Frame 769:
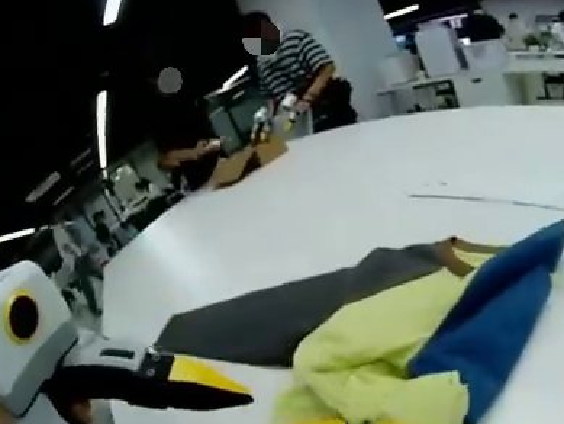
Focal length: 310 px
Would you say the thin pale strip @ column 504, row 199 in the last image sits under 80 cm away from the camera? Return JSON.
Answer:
{"result": true}
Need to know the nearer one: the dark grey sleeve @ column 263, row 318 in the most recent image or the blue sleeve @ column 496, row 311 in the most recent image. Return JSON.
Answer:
{"result": "blue sleeve"}
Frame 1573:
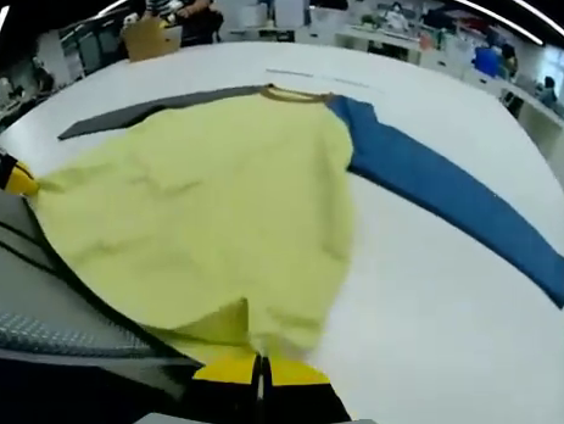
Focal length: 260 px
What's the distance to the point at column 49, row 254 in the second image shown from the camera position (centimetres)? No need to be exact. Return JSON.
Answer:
{"result_cm": 17}
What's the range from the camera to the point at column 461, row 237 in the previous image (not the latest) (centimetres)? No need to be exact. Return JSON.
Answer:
{"result_cm": 31}
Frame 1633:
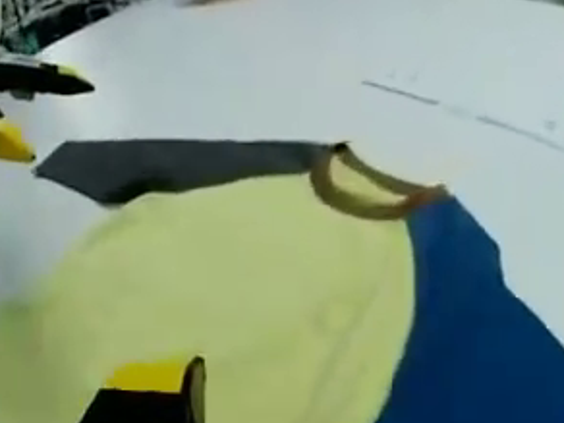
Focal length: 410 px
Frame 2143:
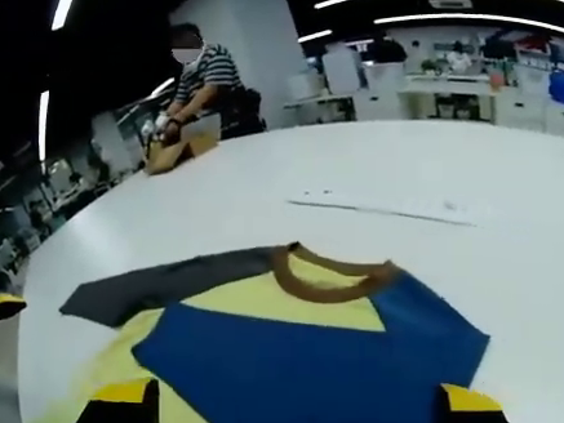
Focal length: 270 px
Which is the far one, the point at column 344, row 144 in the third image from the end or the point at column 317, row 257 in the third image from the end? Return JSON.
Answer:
{"result": "point at column 344, row 144 in the third image from the end"}
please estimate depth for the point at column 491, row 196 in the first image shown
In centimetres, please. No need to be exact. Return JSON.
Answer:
{"result_cm": 35}
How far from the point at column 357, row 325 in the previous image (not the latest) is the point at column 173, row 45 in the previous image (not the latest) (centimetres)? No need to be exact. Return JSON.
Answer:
{"result_cm": 84}
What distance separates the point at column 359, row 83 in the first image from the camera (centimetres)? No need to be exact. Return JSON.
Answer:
{"result_cm": 270}
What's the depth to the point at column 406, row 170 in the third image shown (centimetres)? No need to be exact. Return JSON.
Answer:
{"result_cm": 37}
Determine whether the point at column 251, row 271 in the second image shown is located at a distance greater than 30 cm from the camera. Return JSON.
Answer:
{"result": false}
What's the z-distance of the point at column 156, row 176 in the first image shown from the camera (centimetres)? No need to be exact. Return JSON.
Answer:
{"result_cm": 511}
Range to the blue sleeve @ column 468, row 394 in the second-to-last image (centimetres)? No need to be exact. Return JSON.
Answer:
{"result_cm": 20}
